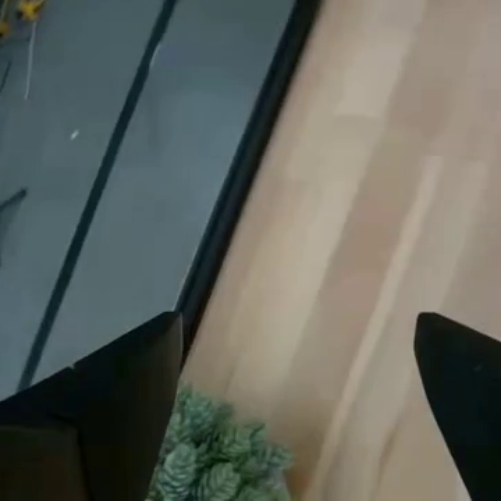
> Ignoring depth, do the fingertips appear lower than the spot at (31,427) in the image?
no
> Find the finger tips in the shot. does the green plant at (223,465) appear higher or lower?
lower
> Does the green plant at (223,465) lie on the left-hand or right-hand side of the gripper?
left
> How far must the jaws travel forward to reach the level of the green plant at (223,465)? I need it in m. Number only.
0.109
